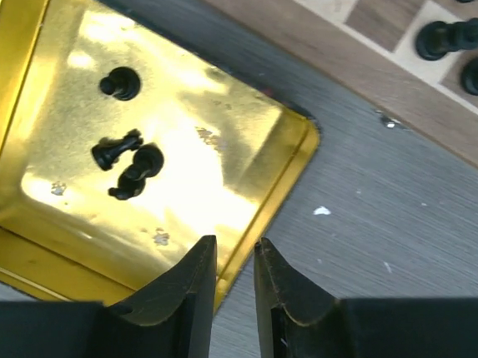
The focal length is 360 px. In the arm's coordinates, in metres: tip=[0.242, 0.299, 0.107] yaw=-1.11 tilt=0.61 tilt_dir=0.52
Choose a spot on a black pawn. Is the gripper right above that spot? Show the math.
Black pawn: at (444, 38)
Spot straight below the gripper: (240, 192)
Error right in the image ~ 0.097 m
Error up in the image ~ 0.087 m
Image right, in the arm's axes = (cos(yaw), sin(yaw)) = (cos(-1.11), sin(-1.11)) = (0.445, -0.896)
Image up, in the arm's axes = (-sin(yaw), cos(yaw)) = (0.896, 0.445)
Move = error right * image right + error up * image up = 0.097 * (0.445, -0.896) + 0.087 * (0.896, 0.445) = (0.121, -0.048) m
New position = tip + move = (0.242, 0.299) + (0.121, -0.048) = (0.363, 0.251) m
Distance to move = sqrt(0.121**2 + (-0.048)**2) = 0.130 m
Lined up (within 0.02 m)? 0.130 >= 0.02, so no
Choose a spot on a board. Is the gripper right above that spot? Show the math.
Board: at (351, 34)
Spot straight below the gripper: (240, 192)
Error right in the image ~ 0.059 m
Error up in the image ~ 0.091 m
Image right, in the arm's axes = (cos(yaw), sin(yaw)) = (cos(-1.11), sin(-1.11)) = (0.445, -0.896)
Image up, in the arm's axes = (-sin(yaw), cos(yaw)) = (0.896, 0.445)
Move = error right * image right + error up * image up = 0.059 * (0.445, -0.896) + 0.091 * (0.896, 0.445) = (0.108, -0.012) m
New position = tip + move = (0.242, 0.299) + (0.108, -0.012) = (0.350, 0.287) m
Distance to move = sqrt(0.108**2 + (-0.012)**2) = 0.109 m
Lined up (within 0.02 m)? 0.109 >= 0.02, so no
